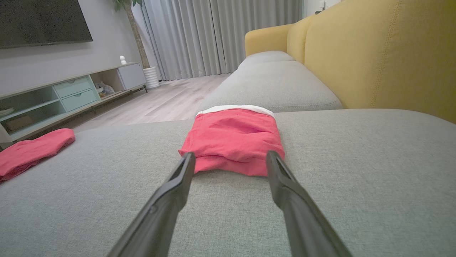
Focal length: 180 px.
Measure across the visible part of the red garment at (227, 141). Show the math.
Real size ≈ 15.9 cm
Endpoints: (185, 139), (281, 144)
Apparent size = √((281 - 185)² + (144 - 139)²) = 96 px
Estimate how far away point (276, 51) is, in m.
2.27
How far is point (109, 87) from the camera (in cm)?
244.9
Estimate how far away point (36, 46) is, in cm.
176.0
